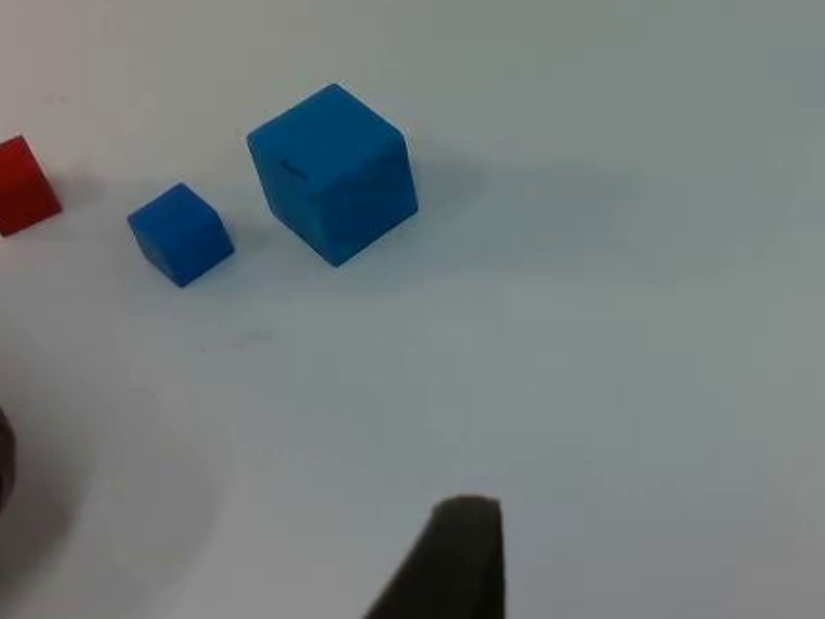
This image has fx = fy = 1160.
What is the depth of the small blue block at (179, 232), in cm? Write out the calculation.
Actual span ≈ 3.7 cm
Edges: (157, 199), (205, 272)
Apparent span = √((205 - 157)² + (272 - 199)²) = 87 px
Distance = focal length × actual span / apparent span = 1160 × 3.7 / 87 = 49.3 cm
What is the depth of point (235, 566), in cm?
42.0
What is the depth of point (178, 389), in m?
0.473
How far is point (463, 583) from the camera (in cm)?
9.5
